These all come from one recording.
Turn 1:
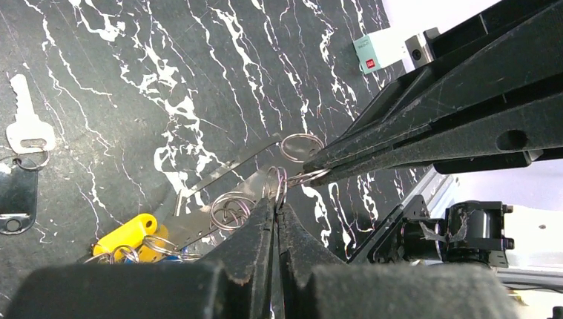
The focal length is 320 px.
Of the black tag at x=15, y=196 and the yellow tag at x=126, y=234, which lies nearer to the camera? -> The black tag
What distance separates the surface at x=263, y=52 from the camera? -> 37.3 centimeters
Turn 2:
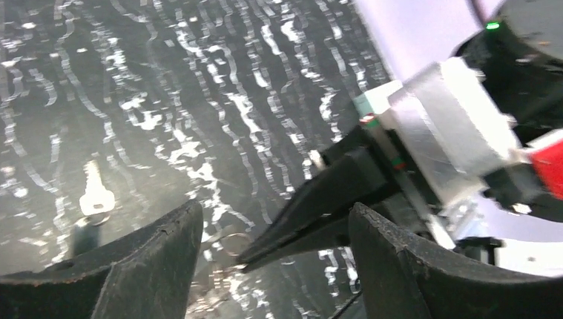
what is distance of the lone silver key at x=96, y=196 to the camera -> 30.8 centimeters
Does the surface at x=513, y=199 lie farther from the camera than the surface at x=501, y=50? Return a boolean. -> False
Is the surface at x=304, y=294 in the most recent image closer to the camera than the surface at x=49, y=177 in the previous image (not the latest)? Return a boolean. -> False
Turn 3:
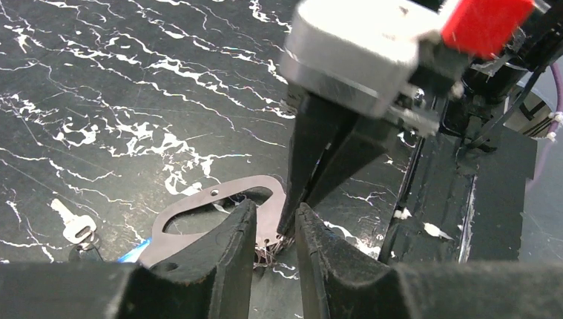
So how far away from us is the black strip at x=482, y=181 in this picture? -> 35.2 centimeters
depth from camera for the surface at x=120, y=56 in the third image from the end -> 25.9 centimeters
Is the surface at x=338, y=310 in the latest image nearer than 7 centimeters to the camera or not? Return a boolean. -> True
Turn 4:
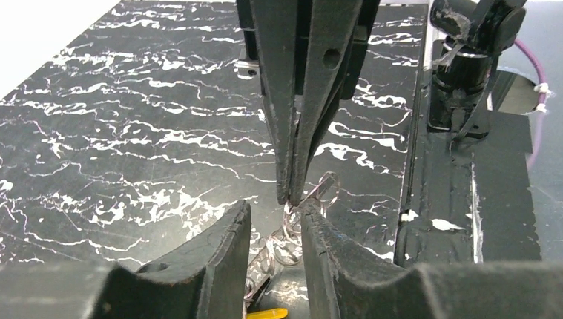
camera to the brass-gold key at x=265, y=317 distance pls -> 28.3 centimeters
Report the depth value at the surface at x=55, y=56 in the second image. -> 32.8 centimeters
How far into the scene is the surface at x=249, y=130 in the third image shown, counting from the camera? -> 35.9 centimeters
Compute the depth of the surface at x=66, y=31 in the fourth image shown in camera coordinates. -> 69.5 centimeters
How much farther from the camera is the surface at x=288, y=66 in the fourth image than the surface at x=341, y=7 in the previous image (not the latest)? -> 5.6 centimeters
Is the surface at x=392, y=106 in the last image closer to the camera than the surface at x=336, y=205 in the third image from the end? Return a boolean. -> False
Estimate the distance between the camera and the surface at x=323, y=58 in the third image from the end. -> 58.3 centimeters
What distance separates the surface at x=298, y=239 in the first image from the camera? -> 9.4 centimeters
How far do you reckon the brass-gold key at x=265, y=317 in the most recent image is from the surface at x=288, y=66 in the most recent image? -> 22.7 centimeters
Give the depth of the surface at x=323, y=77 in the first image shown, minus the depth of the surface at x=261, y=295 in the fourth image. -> 14.3 centimeters
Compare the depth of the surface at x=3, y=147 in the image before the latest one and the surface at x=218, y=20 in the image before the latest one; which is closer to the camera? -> The surface at x=3, y=147 in the image before the latest one
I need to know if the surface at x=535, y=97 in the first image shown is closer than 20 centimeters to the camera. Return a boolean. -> True
